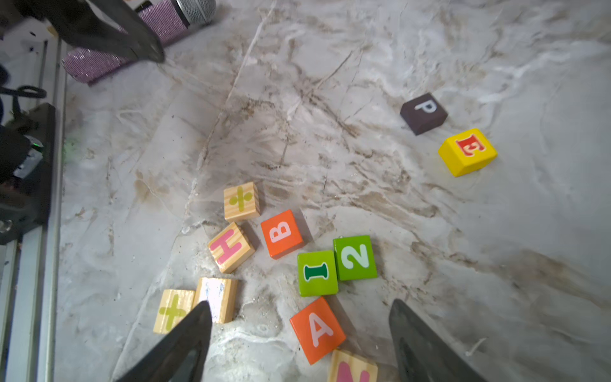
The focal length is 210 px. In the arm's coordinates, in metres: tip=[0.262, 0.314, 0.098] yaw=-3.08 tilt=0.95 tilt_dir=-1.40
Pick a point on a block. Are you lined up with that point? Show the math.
Block: pixel (317, 328)
Where the gripper would land if it went straight down: (315, 310)
Offset right in the picture ≈ 0.000 m
Offset up in the picture ≈ -0.010 m
Picture right, in the arm's axes = (cos(yaw), sin(yaw)) = (cos(-3.08), sin(-3.08)) = (-0.998, -0.062)
Picture up, in the arm's axes = (-sin(yaw), cos(yaw)) = (0.062, -0.998)
Move = offset right × picture right + offset up × picture up = 0.000 × (-0.998, -0.062) + (-0.010) × (0.062, -0.998) = (-0.001, 0.010) m
Target = tip + move = (0.262, 0.314) + (-0.001, 0.010) = (0.261, 0.324) m
Distance to move = √((-0.001)² + 0.010²) = 0.010 m
Lined up (within 0.02 m)? 0.010 < 0.02, so yes
